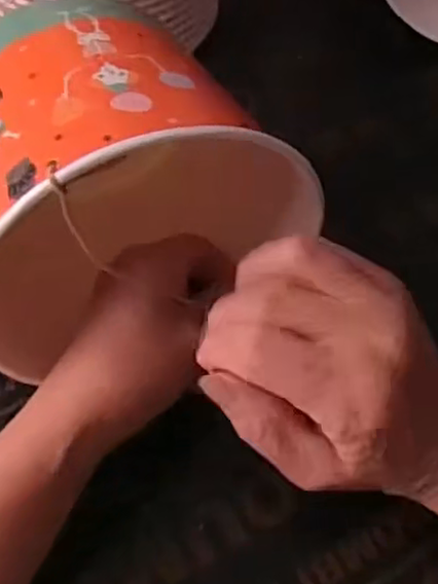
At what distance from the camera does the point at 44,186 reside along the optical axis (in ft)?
0.830

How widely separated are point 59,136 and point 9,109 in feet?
0.132

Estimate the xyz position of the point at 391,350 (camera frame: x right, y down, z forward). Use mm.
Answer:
(72, 24, 277)

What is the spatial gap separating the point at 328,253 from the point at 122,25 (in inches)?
5.87

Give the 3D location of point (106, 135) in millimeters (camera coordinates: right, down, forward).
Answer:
(-42, -60, 265)

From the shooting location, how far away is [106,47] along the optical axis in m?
0.306

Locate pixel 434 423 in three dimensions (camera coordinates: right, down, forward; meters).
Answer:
(0.089, 0.054, 0.273)

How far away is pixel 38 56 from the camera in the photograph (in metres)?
0.309

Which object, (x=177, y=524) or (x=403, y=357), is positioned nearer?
(x=403, y=357)

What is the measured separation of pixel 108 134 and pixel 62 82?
0.045 metres

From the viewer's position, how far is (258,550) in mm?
335

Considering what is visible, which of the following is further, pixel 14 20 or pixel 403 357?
pixel 14 20

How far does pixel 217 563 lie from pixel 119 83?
22.6 cm

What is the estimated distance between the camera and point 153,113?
0.271 metres

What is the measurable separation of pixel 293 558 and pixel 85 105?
228mm

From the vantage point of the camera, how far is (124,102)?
0.276 m

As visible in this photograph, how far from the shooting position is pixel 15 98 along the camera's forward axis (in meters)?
0.298

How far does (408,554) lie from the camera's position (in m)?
0.327

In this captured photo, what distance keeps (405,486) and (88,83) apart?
0.210 meters

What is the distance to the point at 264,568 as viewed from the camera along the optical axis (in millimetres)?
332
